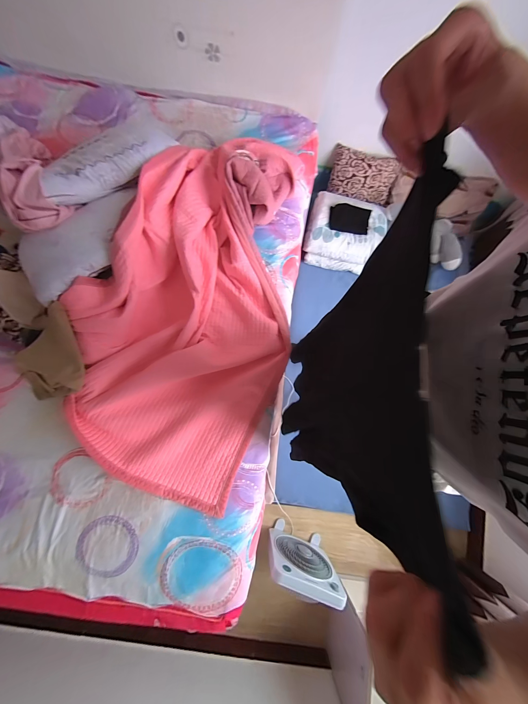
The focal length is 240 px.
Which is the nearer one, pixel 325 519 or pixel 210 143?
pixel 210 143

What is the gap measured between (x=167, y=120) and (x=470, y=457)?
1.84m

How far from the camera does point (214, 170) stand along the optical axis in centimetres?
110.9

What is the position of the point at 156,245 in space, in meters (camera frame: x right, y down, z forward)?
(-0.435, -0.432, 0.983)

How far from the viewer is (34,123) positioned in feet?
4.17

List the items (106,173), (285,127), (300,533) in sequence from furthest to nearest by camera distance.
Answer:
(300,533) > (285,127) > (106,173)

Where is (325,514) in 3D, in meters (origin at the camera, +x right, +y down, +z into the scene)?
(0.368, 0.966, 1.447)

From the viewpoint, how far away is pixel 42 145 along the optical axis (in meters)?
1.24

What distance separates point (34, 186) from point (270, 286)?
914mm

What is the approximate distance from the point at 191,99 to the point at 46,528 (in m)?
2.04

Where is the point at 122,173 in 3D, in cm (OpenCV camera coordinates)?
(-58.3, -73.6, 100.7)

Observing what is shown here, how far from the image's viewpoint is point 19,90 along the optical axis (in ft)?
4.28

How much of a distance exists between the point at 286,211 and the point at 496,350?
1168 millimetres

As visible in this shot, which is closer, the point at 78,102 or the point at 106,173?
the point at 106,173

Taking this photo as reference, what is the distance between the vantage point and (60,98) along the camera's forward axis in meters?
1.28

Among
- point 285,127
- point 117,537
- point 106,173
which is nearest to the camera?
point 117,537

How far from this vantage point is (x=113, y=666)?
3.408 feet

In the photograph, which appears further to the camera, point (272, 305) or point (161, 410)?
point (272, 305)

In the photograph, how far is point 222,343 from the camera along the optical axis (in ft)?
3.36

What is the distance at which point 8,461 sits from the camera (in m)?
0.92

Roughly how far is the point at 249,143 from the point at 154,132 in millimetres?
435

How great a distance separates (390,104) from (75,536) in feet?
4.42

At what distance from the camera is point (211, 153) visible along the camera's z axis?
1.12m
